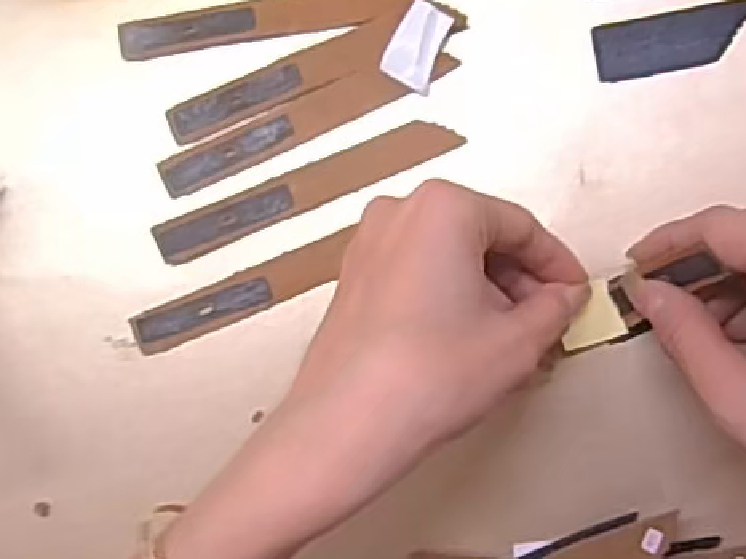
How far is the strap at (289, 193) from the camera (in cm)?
35.3
